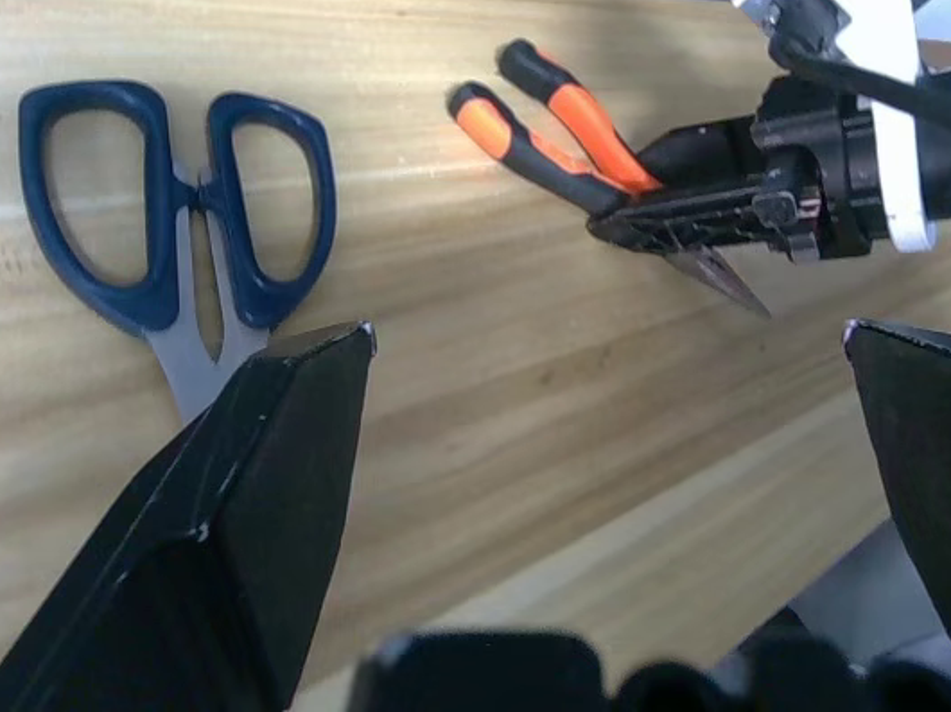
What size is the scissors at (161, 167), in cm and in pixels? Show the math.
Real span ≈ 8.9 cm
Endpoints: (88, 81), (287, 314)
Span in pixels = sqrt((287 - 88)^2 + (314 - 81)^2) = 306 px
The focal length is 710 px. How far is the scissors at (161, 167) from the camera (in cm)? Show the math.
Depth = focal length * real span / span in pixels = 710 * 8.9 / 306 = 20.7 cm
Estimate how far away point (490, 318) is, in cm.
24.9
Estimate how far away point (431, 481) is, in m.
0.215
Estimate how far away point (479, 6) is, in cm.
31.3
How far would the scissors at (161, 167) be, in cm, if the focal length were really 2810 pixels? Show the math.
Depth = focal length * real span / span in pixels = 2810 * 8.9 / 306 = 81.7 cm
